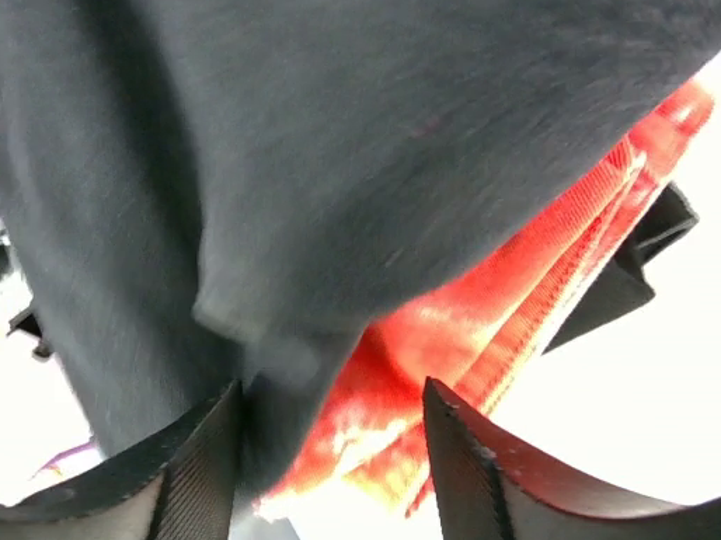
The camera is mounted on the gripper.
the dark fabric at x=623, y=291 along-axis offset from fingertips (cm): 4
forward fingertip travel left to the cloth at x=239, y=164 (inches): 1
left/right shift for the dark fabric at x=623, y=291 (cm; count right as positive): 10
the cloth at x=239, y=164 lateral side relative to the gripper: left
